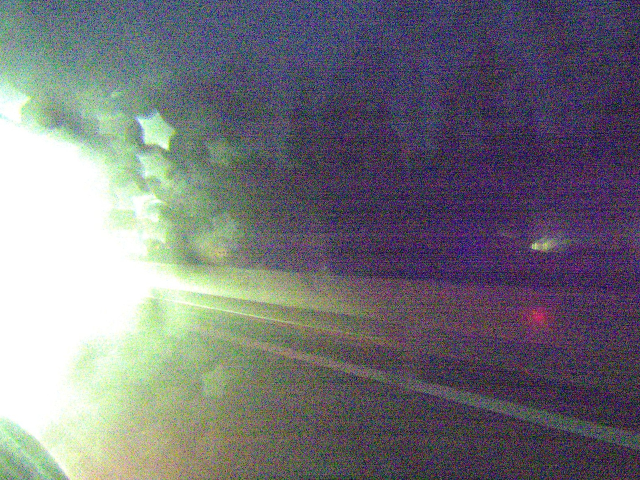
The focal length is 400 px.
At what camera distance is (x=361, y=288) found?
6.05 m

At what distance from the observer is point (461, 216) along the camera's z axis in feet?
115

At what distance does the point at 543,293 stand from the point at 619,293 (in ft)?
2.29

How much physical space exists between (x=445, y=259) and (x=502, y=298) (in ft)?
6.49

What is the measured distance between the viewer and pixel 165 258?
12302 mm

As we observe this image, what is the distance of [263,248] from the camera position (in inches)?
392

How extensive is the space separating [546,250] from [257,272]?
517cm

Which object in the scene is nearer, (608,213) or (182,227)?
(608,213)

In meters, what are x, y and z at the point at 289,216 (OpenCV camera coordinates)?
(-4.12, -3.05, 53.46)

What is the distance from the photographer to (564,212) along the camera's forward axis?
30.2 meters

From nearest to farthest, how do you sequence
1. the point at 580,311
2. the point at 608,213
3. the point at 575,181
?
the point at 580,311 → the point at 608,213 → the point at 575,181

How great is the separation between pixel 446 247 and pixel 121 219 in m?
71.2

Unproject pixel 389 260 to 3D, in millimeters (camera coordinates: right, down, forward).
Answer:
(1185, 335, 6708)

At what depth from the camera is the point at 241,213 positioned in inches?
2570

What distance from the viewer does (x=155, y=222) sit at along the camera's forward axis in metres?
70.9

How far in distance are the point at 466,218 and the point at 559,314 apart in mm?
32209

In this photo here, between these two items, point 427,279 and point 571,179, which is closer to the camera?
point 427,279

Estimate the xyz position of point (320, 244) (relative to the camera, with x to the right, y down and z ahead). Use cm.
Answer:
(1, 9, 885)

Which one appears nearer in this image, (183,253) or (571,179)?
(183,253)

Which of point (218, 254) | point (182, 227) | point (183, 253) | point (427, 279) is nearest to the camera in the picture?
point (427, 279)

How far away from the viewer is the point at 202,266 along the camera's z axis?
9.45 metres

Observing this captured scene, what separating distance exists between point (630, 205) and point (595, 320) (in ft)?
99.1

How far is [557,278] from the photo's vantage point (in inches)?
225
